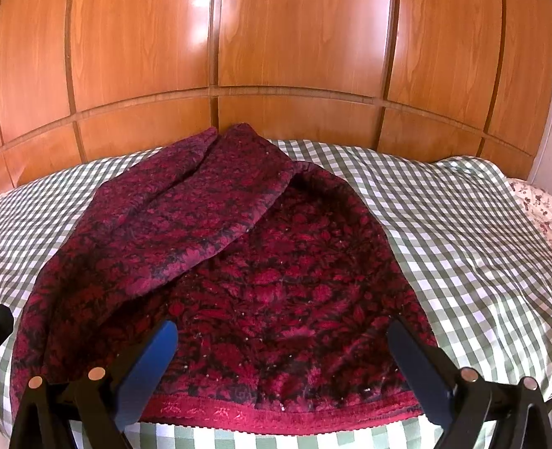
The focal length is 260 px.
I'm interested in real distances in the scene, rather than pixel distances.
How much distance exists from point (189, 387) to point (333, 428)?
102 mm

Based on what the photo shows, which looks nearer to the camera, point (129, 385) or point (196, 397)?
point (129, 385)

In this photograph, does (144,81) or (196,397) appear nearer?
(196,397)

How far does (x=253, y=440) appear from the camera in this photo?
0.448 ft

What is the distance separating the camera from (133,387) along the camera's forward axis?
64 mm

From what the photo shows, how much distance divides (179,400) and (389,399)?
0.450 ft

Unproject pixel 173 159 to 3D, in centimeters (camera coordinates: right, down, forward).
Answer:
(-16.2, -10.7, 38.0)

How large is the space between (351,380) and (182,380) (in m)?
0.12

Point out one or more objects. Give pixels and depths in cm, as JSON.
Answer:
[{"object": "bed", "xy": [469, 238], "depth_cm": 37.3}]

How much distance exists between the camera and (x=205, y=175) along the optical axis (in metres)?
0.36

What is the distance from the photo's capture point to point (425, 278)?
27.7cm

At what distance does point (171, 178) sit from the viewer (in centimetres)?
34.5

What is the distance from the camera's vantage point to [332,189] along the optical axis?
0.35 meters

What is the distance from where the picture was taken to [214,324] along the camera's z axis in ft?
0.53

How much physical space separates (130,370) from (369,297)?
0.21m

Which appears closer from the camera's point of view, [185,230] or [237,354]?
[237,354]

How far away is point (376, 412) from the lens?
131mm

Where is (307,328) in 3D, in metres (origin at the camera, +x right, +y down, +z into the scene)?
(0.025, 0.083, 0.195)
